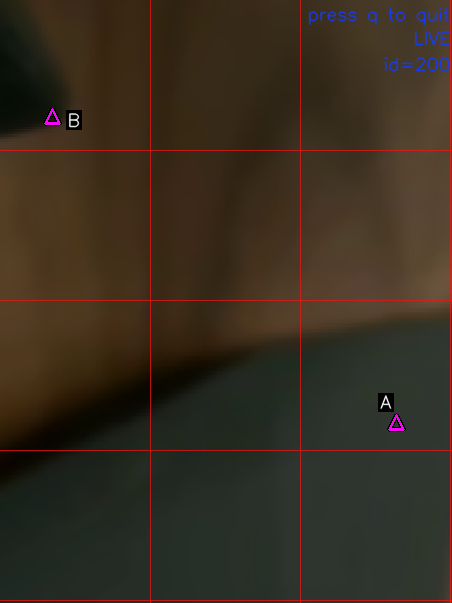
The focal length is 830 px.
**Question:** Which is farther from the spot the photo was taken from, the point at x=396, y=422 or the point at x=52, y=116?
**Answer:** point at x=396, y=422

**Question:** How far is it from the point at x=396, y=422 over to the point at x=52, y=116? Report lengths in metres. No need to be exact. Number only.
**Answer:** 0.21

